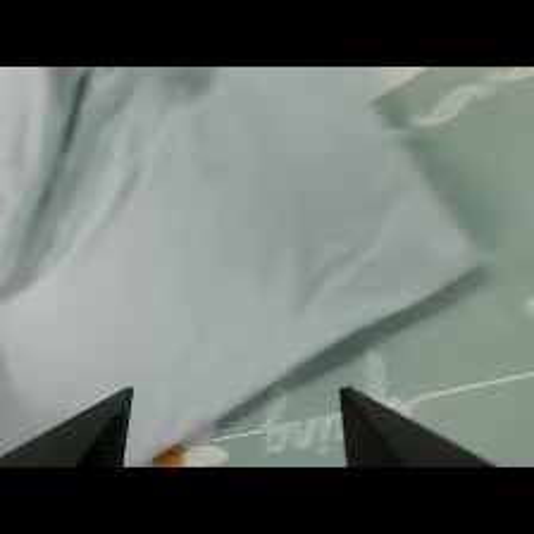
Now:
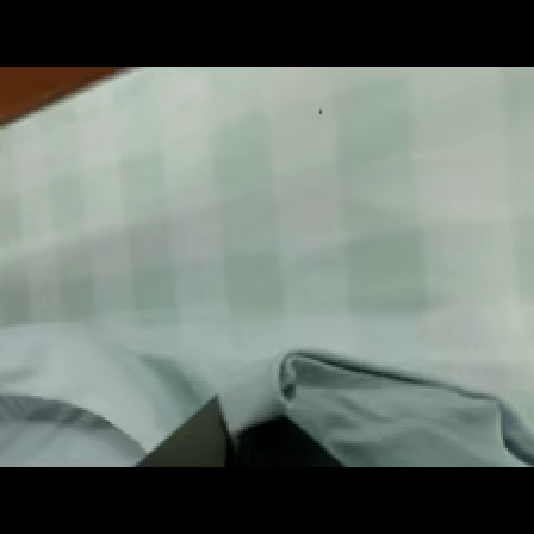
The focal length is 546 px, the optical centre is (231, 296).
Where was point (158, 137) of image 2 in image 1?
out of view
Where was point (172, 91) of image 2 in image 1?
out of view
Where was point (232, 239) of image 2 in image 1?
out of view
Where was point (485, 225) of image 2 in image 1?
out of view
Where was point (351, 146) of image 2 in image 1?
out of view
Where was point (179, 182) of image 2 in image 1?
out of view
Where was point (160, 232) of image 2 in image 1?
out of view
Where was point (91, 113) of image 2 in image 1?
out of view
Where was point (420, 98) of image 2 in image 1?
out of view
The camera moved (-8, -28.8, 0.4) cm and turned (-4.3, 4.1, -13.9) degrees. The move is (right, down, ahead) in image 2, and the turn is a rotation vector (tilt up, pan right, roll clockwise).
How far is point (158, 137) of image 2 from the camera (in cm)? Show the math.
Match in image 1: out of view, so can't triangulate
Depth by eye ≈ 36.0 cm
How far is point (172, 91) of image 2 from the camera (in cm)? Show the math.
Match in image 1: out of view, so can't triangulate
Depth by eye ≈ 35.0 cm
